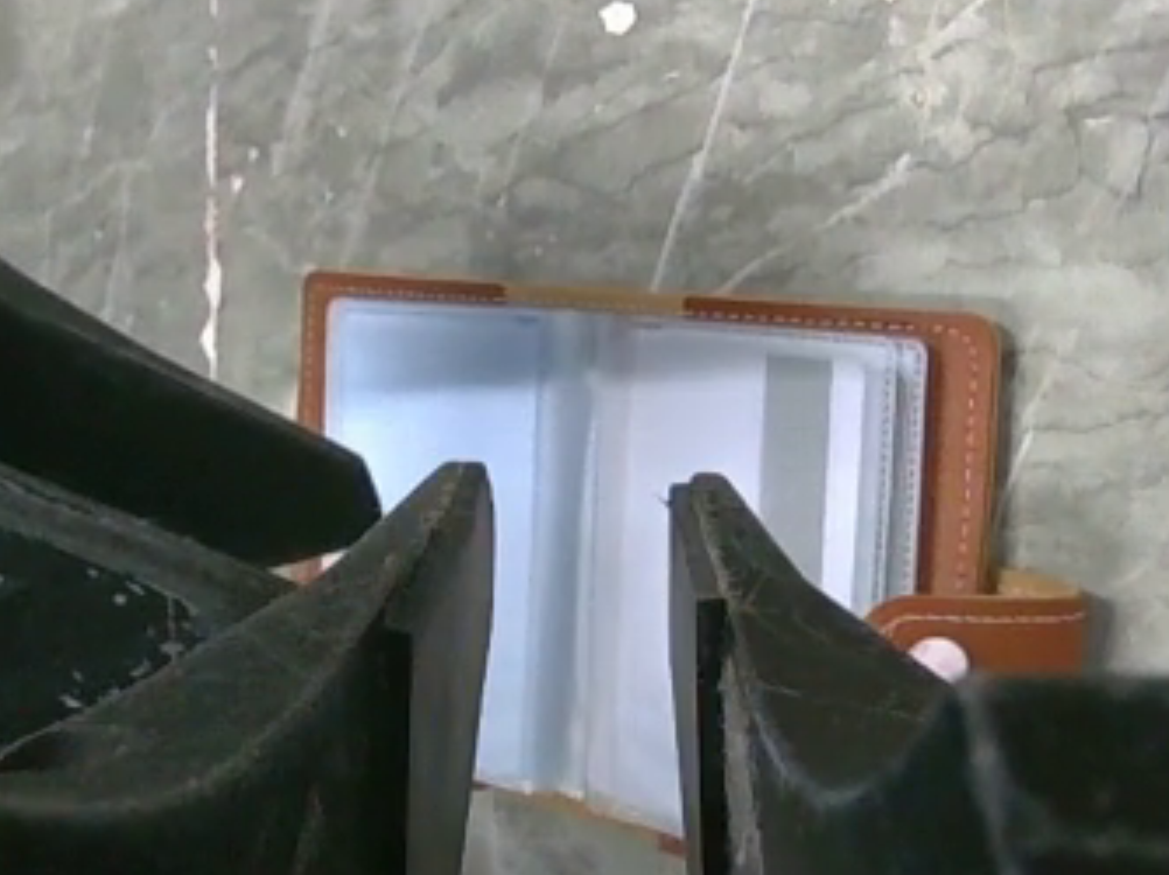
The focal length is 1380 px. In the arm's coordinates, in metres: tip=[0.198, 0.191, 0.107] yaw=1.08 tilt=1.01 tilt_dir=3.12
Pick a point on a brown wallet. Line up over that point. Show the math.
Brown wallet: pixel (1013, 621)
Going straight down, the gripper lands at: (926, 429)
Gap right in the image ≈ 0.019 m
Gap up in the image ≈ -0.026 m
Image right, in the arm's axes = (cos(yaw), sin(yaw)) = (cos(1.08), sin(1.08)) = (0.471, 0.882)
Image up, in the arm's axes = (-sin(yaw), cos(yaw)) = (-0.882, 0.471)
Move = gap right × image right + gap up × image up = 0.019 × (0.471, 0.882) + (-0.026) × (-0.882, 0.471) = (0.032, 0.005) m
Goal = tip + move = (0.198, 0.191) + (0.032, 0.005) = (0.230, 0.196) m
Distance to move = √(0.032² + 0.005²) = 0.032 m
Already lined up (within 0.02 m)? 0.032 ≥ 0.02, so no
